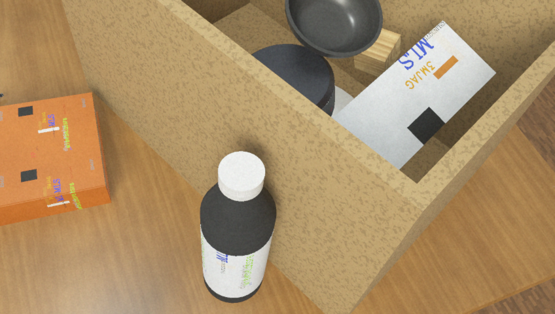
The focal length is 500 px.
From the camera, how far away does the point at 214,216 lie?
340mm

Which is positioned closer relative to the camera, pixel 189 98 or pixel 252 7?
pixel 189 98

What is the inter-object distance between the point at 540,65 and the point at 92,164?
1.279 feet

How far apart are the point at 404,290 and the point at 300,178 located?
20.2 cm

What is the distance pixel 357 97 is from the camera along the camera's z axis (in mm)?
410

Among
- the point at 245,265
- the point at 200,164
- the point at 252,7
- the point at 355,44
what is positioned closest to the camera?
the point at 245,265

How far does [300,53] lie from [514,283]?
309 mm

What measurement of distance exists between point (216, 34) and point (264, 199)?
0.378 feet

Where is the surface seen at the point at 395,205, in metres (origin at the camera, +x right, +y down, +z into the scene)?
(0.067, 0.027, 0.280)

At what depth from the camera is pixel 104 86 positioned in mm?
527

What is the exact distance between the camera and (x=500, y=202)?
0.540m

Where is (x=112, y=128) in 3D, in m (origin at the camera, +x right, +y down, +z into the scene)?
(-0.181, -0.031, 0.543)

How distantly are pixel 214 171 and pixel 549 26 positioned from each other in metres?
0.309

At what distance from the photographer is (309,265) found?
1.355 ft

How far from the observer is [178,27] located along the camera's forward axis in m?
0.340

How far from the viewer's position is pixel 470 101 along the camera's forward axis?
1.685ft

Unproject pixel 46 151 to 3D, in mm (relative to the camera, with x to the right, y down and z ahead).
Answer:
(-223, -5, 480)

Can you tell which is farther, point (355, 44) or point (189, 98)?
point (355, 44)

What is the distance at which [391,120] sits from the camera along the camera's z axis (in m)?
0.410

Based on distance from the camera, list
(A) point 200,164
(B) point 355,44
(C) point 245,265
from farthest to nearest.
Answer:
(A) point 200,164 → (B) point 355,44 → (C) point 245,265

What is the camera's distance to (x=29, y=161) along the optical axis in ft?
1.547

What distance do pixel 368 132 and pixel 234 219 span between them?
0.138 meters

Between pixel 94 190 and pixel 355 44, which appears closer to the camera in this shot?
pixel 355 44
